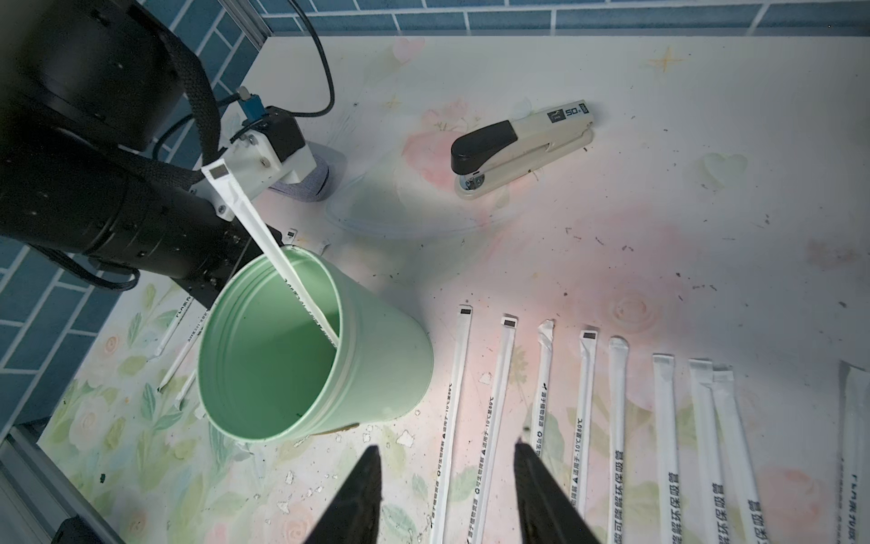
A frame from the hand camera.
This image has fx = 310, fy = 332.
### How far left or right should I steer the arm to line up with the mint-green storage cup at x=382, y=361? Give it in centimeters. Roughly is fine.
left: 4

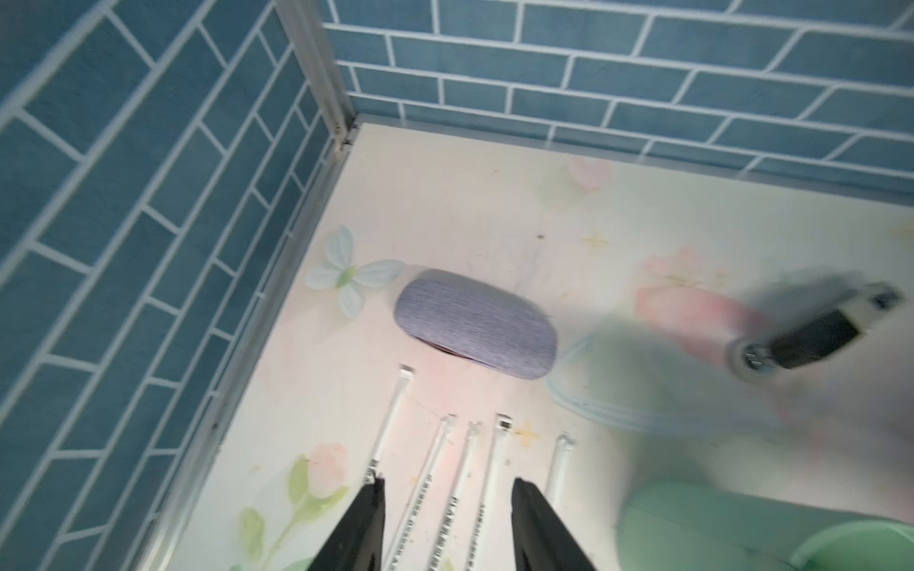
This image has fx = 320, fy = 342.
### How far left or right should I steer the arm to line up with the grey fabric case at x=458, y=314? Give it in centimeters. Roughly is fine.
right: 1

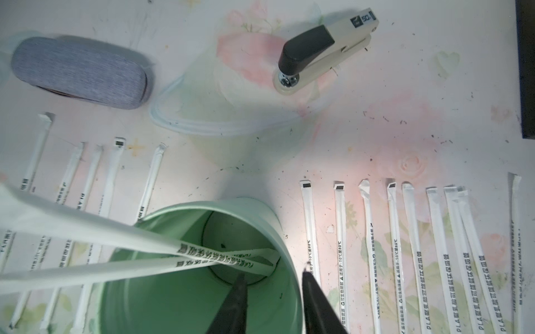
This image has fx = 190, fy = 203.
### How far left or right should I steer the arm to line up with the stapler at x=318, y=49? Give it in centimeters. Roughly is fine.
right: 5

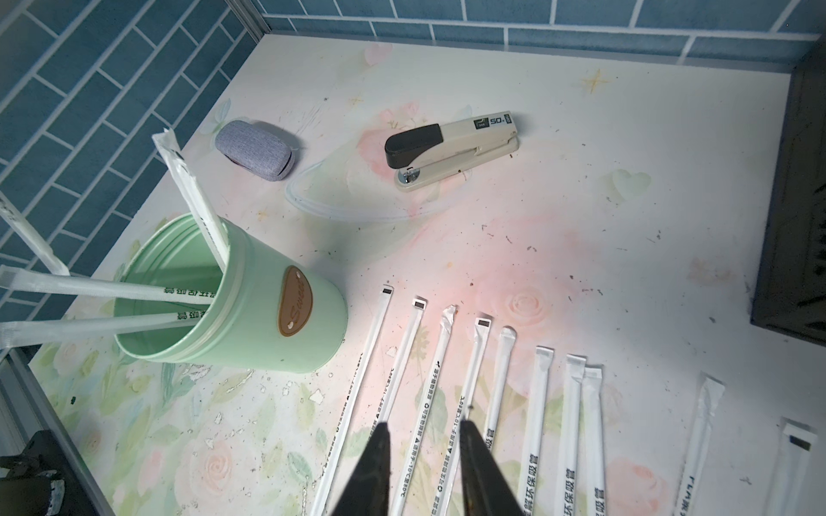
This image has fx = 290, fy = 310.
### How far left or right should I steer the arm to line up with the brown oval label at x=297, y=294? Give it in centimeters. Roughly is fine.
left: 11

